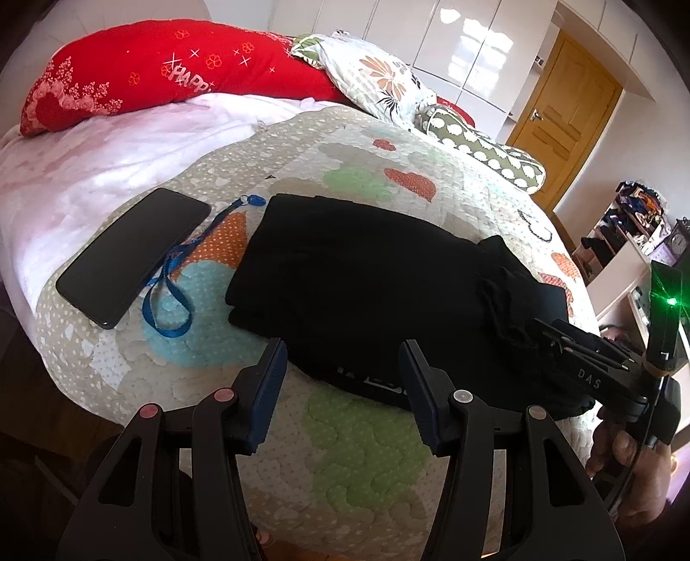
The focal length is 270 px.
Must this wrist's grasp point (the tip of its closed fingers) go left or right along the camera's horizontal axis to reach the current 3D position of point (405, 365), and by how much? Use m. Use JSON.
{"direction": "right", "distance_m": 0.027}

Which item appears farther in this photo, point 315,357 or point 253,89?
point 253,89

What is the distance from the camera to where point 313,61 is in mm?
525

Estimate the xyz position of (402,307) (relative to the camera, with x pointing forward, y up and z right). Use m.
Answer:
(0.191, -0.018, 0.045)

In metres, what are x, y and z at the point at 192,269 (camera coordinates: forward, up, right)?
(0.183, 0.010, -0.114)

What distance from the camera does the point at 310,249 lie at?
189 millimetres

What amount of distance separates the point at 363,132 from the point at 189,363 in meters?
0.51

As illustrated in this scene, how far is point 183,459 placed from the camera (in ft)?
0.34

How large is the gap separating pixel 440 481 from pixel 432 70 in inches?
89.87

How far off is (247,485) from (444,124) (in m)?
0.80

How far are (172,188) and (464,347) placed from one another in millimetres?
330

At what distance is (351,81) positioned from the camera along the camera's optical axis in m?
0.55

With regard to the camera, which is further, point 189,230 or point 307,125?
point 307,125

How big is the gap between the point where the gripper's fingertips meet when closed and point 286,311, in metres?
0.05

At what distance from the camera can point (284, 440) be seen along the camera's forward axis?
13.3 cm

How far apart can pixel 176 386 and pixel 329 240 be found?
14.8cm

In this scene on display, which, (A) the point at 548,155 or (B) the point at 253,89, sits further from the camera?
(A) the point at 548,155

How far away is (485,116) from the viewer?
1.59m

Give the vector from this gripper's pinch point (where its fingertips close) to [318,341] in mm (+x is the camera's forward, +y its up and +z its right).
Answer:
(27, -1, -14)

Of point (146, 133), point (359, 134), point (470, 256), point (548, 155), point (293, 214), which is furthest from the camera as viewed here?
point (548, 155)

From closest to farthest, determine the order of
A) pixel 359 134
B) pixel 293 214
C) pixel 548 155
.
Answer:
pixel 293 214 < pixel 359 134 < pixel 548 155

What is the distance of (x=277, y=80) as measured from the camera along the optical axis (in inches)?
20.53

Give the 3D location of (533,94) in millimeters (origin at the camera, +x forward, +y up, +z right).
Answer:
(1630, 1880, 1924)

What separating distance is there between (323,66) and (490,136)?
1.83 meters

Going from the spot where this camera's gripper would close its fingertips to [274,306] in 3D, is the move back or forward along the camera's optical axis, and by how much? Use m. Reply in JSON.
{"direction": "forward", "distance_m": 0.030}

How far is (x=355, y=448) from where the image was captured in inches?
5.47

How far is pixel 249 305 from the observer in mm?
160
